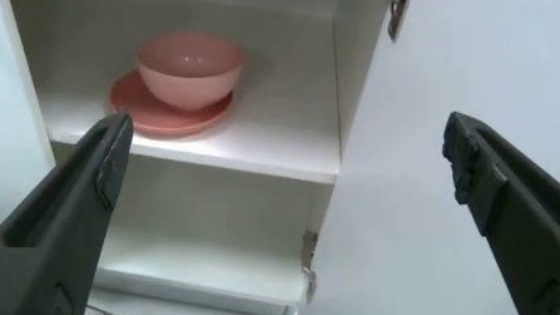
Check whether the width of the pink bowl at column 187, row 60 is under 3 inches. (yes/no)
no

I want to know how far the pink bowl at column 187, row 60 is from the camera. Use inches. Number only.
23.7

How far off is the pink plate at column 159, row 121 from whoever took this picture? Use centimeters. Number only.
52.3

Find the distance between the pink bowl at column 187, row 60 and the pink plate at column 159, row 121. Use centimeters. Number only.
12.3

